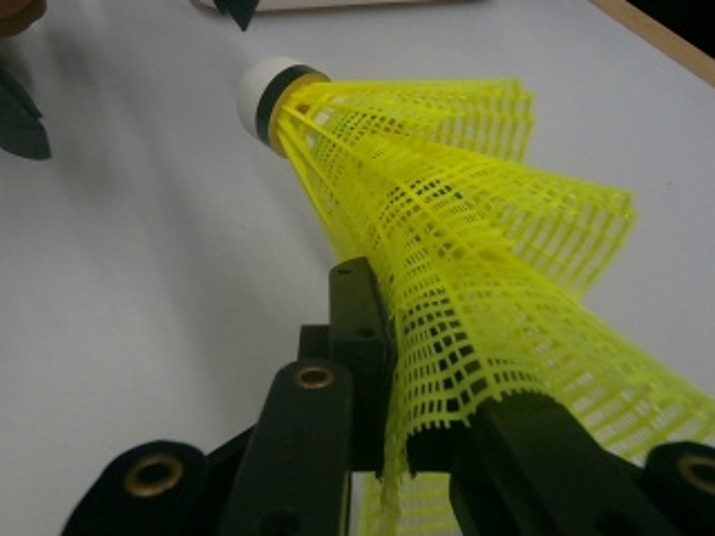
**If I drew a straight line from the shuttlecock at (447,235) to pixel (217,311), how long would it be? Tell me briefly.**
I'd say 11 cm.

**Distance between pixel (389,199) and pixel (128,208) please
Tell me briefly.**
14 cm or so.

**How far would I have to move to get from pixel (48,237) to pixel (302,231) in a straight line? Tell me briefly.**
10 cm or so.

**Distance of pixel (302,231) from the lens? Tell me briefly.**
Maybe 20 cm.

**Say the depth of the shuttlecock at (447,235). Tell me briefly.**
9 cm.

